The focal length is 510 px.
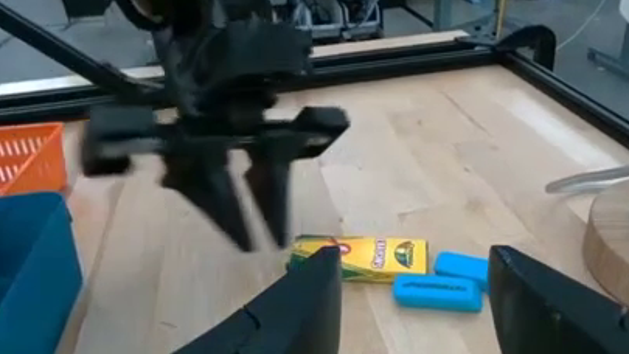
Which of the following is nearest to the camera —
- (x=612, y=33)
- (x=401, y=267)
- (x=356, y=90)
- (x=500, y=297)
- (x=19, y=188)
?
(x=500, y=297)

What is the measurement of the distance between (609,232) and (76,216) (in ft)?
1.411

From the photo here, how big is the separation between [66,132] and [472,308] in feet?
1.681

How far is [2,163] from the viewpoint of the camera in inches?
20.09

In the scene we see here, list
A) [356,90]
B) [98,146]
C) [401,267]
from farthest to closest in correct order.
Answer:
[356,90] → [401,267] → [98,146]

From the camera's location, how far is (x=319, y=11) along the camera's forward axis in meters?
2.361

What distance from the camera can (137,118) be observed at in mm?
300

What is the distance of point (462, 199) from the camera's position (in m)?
0.428

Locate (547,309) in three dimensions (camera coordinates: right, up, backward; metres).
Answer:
(0.036, -0.021, -0.075)

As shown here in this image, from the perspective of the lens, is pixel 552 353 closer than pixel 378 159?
Yes

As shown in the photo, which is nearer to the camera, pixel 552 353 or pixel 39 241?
pixel 552 353

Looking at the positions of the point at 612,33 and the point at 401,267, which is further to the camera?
the point at 612,33

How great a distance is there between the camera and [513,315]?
88 millimetres

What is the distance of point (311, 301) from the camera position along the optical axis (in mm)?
77

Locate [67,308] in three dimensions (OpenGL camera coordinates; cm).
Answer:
(-16.3, -8.7, -35.0)

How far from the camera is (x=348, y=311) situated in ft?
1.084

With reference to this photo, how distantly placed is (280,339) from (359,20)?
241.5 cm

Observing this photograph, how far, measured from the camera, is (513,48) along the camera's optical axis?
703 mm

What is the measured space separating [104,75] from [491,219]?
49.7 cm

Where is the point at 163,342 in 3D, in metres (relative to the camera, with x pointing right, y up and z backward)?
(-0.094, -0.104, -0.326)

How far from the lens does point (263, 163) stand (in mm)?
335

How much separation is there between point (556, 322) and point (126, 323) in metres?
0.324

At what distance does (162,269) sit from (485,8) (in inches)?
143.74
